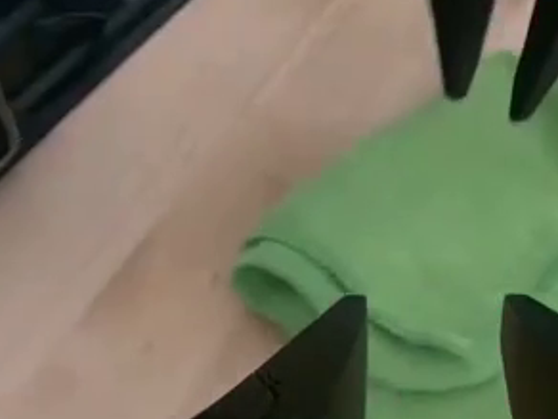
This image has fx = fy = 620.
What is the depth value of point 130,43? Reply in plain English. The camera depth at point 130,43 is 295 millimetres.
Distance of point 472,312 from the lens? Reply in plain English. The estimated depth of point 472,312 from the camera is 240 millimetres.
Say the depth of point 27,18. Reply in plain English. Along the camera's viewing axis, point 27,18 is 239 millimetres out.
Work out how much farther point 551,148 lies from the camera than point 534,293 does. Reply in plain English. Relative to point 534,293, point 551,148 is further back by 44 millimetres.
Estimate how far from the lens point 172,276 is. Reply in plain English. Point 172,276 appears at a camera distance of 235 millimetres.
